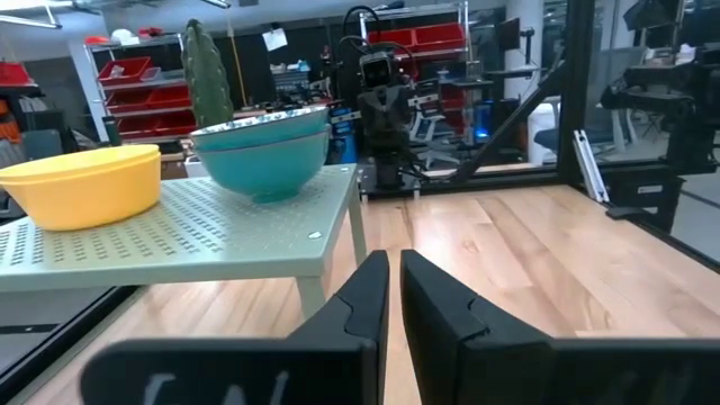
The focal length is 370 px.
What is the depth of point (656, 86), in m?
0.793
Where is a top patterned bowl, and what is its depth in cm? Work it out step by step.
Position in the image: (276, 127)
Edge pixels: (193, 143), (327, 117)
Apparent span = √((327 − 193)² + (143 − 117)²) = 136 px
Actual span ≈ 10.4 cm
Distance from the camera = focal length × actual span ÷ apparent span = 370 × 10.4 ÷ 136 = 28.3 cm
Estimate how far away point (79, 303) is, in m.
0.459
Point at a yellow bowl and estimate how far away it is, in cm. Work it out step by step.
Position in the image: (88, 198)
Edge pixels: (80, 169), (89, 226)
Apparent span = √((89 − 80)² + (226 − 169)²) = 58 px
Actual span ≈ 4.7 cm
Distance from the camera = focal length × actual span ÷ apparent span = 370 × 4.7 ÷ 58 = 30.0 cm
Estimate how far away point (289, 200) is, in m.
0.309
